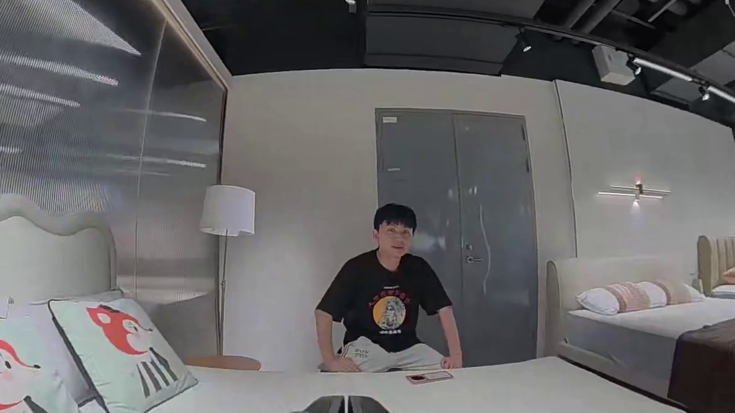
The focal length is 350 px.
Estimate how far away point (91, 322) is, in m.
0.821
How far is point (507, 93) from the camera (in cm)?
300.2
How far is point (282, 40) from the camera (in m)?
2.997
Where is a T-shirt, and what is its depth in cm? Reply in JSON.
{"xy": [379, 303], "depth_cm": 165.0}
